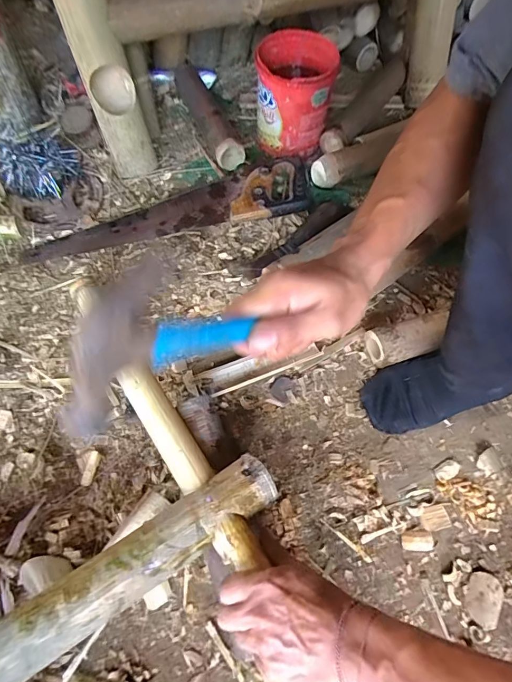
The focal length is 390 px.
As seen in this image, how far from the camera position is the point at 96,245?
2.147ft

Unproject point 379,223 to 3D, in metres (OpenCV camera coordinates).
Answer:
(0.098, -0.093, 0.314)

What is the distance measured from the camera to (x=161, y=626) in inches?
16.53

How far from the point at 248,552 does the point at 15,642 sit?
20.1 centimetres

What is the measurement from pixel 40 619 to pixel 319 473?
0.324 m

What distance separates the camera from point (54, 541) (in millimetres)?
456

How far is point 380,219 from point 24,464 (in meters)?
0.507

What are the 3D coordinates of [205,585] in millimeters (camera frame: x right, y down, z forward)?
(-57, 280, 438)

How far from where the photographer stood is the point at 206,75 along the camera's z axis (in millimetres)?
872

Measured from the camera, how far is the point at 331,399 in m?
0.550

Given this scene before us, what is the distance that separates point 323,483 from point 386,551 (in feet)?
0.339

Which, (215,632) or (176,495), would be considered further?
(176,495)

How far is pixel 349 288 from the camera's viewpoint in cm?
28.1

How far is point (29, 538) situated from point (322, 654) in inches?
14.13

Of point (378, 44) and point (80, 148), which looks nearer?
point (80, 148)

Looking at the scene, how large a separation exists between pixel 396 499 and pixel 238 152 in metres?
0.641

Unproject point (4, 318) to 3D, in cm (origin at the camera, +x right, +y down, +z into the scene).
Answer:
(-38.7, -3.4, 60.3)

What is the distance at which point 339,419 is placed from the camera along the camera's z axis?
537mm

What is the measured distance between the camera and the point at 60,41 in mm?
956

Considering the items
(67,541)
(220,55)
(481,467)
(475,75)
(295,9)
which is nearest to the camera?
(475,75)

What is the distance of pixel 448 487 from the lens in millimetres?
497

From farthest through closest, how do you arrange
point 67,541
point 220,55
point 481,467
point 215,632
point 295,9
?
1. point 220,55
2. point 295,9
3. point 481,467
4. point 67,541
5. point 215,632

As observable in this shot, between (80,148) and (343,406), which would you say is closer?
(343,406)
